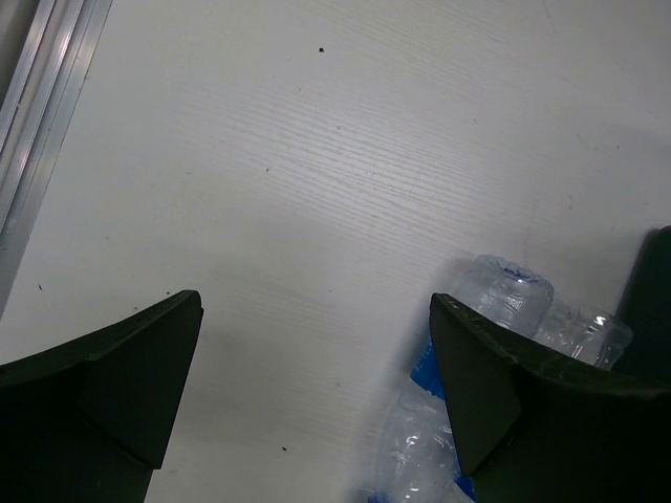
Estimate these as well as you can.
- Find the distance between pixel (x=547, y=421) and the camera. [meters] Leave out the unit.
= 0.069
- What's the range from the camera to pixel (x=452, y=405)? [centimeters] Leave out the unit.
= 12.2
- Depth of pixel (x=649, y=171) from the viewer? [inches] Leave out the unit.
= 13.8
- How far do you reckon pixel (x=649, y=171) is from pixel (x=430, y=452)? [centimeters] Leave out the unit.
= 30.4
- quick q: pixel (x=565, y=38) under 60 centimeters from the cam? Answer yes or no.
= yes
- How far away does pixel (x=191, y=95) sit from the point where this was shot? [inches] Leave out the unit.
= 12.1
